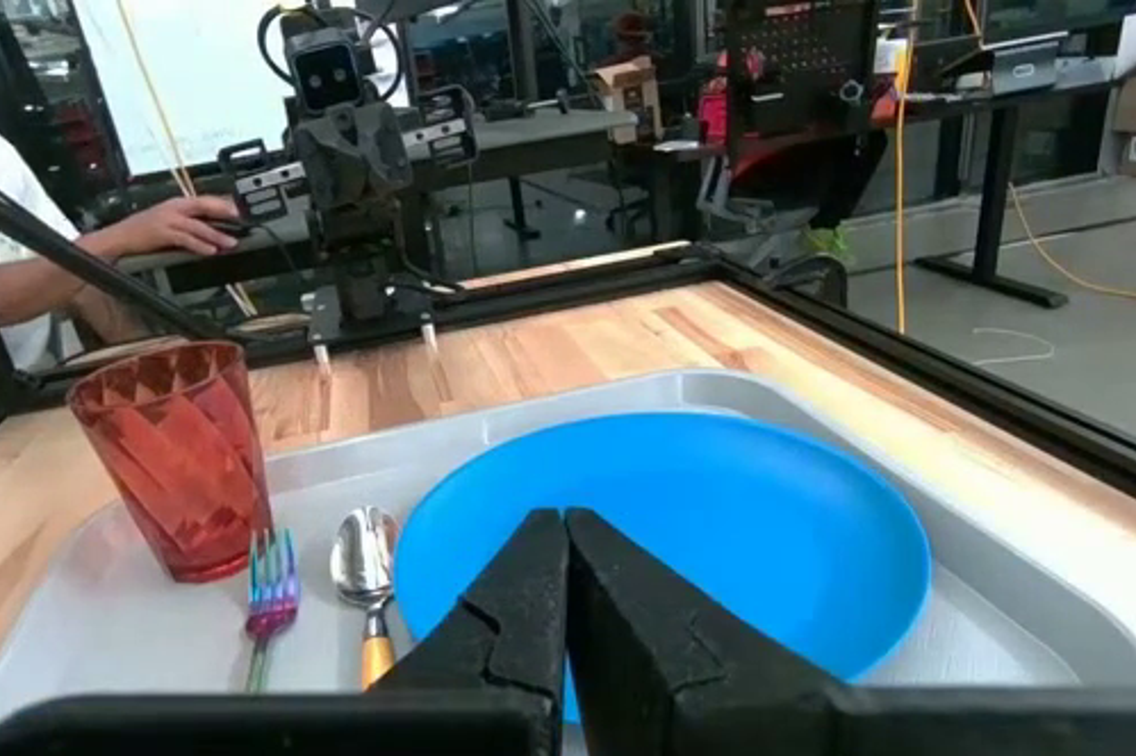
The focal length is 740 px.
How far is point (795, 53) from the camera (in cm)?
208.2
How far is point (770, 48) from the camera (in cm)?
206.2
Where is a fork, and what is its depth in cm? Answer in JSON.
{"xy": [274, 565], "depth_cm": 39.0}
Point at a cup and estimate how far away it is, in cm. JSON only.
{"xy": [158, 406], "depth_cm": 34.4}
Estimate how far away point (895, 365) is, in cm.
51.8
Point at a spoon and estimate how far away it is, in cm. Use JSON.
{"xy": [360, 565], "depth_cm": 37.0}
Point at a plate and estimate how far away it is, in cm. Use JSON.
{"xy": [775, 522], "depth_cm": 37.2}
